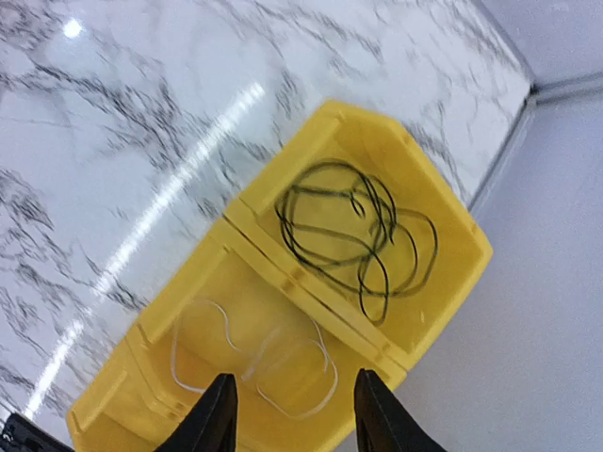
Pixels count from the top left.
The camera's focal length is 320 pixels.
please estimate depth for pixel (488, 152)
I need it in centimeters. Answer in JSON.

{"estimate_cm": 31.6}

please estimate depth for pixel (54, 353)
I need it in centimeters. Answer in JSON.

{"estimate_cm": 22.9}

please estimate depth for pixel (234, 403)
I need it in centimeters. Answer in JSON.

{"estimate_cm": 9.4}

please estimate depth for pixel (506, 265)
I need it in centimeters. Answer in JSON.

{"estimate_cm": 28.5}

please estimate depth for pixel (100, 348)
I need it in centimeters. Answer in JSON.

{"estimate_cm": 24.0}

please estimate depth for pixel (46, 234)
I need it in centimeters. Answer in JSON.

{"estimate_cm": 22.1}

